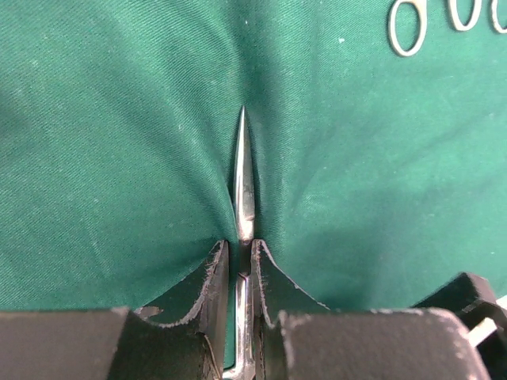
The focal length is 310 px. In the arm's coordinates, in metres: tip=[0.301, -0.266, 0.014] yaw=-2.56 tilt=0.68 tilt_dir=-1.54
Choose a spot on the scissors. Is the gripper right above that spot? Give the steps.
Scissors: at (465, 27)
Where the gripper would land: (240, 242)
Error right in the image ~ 0.131 m
Error up in the image ~ 0.107 m
Image right, in the arm's axes = (cos(yaw), sin(yaw)) = (cos(-2.56), sin(-2.56)) = (-0.836, -0.549)
Image up, in the arm's axes = (-sin(yaw), cos(yaw)) = (0.549, -0.836)
Move = error right * image right + error up * image up = 0.131 * (-0.836, -0.549) + 0.107 * (0.549, -0.836) = (-0.051, -0.161) m
Target = tip + move = (0.301, -0.266) + (-0.051, -0.161) = (0.250, -0.427) m
Distance to move = sqrt((-0.051)**2 + (-0.161)**2) = 0.169 m
Lined up (within 0.02 m)? 0.169 >= 0.02, so no
